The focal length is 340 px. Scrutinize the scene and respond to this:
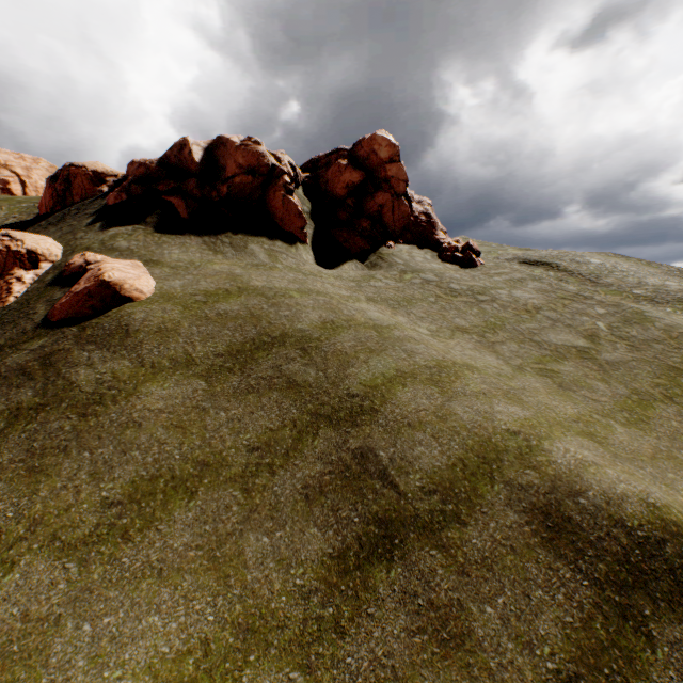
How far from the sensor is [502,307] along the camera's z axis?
1869 centimetres

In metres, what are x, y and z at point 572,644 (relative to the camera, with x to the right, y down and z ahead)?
(3.82, 5.00, 5.64)

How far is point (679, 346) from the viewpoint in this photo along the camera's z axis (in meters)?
15.9

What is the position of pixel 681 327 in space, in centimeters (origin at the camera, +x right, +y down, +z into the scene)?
(1723, -73, 1731)

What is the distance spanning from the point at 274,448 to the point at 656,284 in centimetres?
4471

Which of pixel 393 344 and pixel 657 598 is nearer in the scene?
pixel 657 598

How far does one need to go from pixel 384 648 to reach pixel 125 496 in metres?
5.81

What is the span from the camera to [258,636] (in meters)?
5.74

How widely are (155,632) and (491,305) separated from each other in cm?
1864

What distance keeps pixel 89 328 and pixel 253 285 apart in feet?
19.0

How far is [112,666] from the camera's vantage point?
5.19 m

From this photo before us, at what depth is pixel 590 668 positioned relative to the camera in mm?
5418

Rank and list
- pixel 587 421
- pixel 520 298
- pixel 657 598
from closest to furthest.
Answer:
pixel 657 598
pixel 587 421
pixel 520 298

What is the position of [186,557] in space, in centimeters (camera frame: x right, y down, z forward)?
(-298, 415, 655)

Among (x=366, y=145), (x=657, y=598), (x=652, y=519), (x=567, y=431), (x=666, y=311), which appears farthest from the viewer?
(x=666, y=311)

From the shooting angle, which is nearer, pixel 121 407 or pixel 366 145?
pixel 121 407

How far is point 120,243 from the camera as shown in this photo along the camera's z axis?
15.4 m

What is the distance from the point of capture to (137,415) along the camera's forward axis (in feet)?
28.3

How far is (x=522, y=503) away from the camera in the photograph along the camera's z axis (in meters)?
7.43

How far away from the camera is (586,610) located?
19.5ft

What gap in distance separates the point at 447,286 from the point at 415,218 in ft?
32.9

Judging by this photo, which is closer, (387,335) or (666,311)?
(387,335)

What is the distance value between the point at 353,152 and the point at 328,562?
27.7 meters
